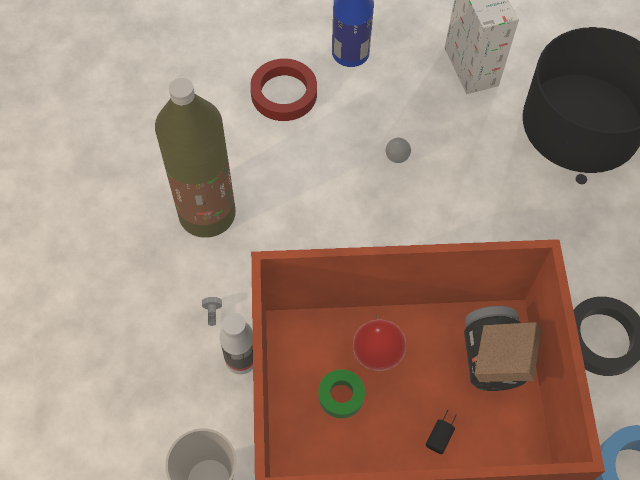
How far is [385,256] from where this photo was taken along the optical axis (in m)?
1.153

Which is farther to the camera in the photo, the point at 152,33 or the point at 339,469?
the point at 152,33

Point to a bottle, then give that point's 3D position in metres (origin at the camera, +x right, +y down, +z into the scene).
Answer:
(196,161), at (-0.161, -0.102, 1.161)

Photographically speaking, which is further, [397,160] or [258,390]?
[397,160]

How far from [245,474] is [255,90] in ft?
2.007

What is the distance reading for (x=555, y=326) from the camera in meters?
1.153

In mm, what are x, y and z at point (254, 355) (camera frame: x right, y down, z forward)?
(-79, 140, 1082)

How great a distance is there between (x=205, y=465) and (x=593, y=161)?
2.416ft

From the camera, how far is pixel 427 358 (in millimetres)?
1259

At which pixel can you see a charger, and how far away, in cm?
(440, 436), 119.1 cm

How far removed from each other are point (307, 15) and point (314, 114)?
0.688ft

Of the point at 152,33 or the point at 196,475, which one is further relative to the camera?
the point at 152,33

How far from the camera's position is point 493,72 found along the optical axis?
144.3 cm

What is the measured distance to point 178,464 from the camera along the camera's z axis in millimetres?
1133

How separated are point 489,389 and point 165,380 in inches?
17.63

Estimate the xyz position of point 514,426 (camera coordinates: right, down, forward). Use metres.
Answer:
(0.265, 0.254, 1.215)

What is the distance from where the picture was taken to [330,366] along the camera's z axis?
1.252m

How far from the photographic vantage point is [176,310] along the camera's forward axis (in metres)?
1.292

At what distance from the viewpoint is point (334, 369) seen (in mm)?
1250
